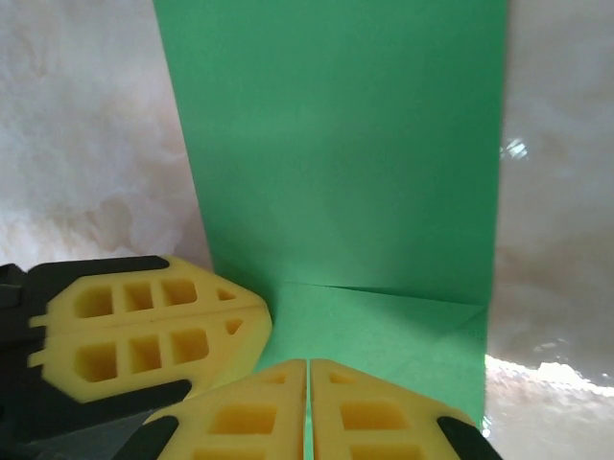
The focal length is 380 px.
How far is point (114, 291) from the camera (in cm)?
10.8
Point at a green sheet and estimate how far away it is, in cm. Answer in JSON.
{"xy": [340, 119], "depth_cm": 10.0}
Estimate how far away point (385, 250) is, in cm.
10.3
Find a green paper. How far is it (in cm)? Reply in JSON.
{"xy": [425, 345], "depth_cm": 10.5}
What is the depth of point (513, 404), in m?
0.10
